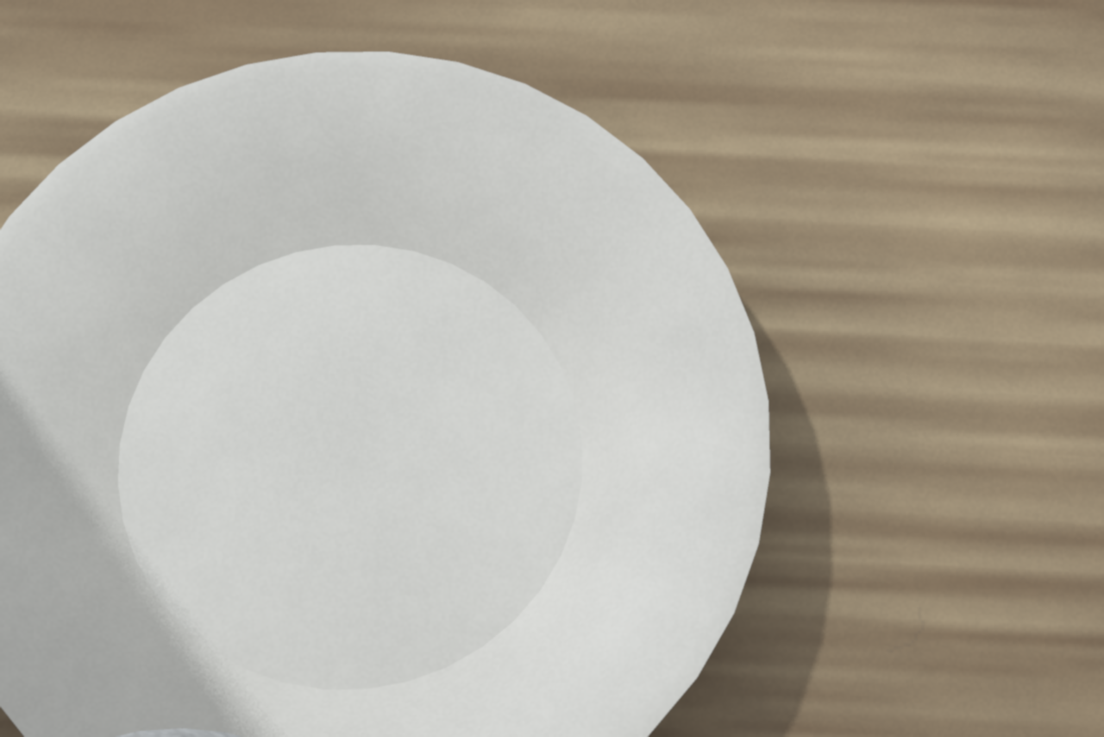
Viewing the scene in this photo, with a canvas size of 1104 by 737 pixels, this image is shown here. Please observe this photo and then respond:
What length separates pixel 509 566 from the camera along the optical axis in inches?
20.85

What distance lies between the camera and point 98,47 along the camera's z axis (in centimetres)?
56.7

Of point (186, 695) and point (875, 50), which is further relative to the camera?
point (875, 50)

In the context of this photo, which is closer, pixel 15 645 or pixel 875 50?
pixel 15 645

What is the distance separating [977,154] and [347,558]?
0.435 ft

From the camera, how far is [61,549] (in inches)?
20.73

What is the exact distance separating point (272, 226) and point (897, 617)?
12.7cm

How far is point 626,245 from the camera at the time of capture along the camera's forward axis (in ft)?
1.765

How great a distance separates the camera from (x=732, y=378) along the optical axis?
52.7 cm

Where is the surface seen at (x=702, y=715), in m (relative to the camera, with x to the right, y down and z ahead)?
(0.025, 0.058, 0.524)

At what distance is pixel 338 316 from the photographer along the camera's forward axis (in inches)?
21.46

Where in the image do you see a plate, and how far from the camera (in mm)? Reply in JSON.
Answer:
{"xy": [367, 418], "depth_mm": 539}

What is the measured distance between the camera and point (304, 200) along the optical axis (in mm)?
548

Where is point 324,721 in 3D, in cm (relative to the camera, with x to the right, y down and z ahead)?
(-3.7, 5.8, 51.8)

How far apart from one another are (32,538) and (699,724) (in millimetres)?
116

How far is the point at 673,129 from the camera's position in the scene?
0.559 meters
